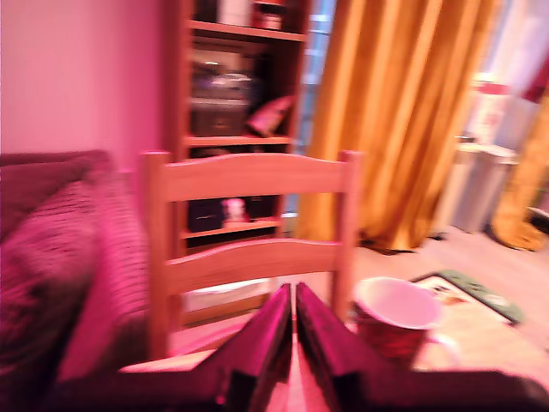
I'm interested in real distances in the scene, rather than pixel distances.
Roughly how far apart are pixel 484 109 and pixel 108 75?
2.070m

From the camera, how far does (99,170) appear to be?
1.235 m

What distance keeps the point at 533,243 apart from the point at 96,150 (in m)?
2.532

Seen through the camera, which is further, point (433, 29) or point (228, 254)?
point (433, 29)

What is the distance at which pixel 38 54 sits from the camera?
1.122 m

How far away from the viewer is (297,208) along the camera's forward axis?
6.233 ft

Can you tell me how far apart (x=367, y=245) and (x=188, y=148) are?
138.6 cm

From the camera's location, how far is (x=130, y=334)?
636 mm

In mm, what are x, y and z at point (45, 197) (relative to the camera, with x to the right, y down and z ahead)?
(-612, -31, 1028)

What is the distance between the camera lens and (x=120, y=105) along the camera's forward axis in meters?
1.272

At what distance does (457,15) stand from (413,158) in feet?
2.070

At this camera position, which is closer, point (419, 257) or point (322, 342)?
point (322, 342)

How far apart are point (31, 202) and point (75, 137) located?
0.319 m

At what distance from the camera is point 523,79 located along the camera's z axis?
2.204 meters

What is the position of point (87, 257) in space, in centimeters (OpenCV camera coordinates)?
(-36.5, 9.3, 75.1)

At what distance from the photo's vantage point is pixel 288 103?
1.247m

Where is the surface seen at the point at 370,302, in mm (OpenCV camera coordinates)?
(98, 98, 409)

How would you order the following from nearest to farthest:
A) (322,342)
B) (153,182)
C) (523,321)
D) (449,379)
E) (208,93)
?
(449,379) → (322,342) → (153,182) → (208,93) → (523,321)

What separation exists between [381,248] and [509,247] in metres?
0.886

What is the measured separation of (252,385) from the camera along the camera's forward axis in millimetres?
64

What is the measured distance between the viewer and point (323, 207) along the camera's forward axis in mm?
1896

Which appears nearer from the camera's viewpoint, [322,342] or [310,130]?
[322,342]

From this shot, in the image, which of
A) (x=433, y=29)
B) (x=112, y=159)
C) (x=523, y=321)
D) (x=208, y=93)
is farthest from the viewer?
(x=523, y=321)
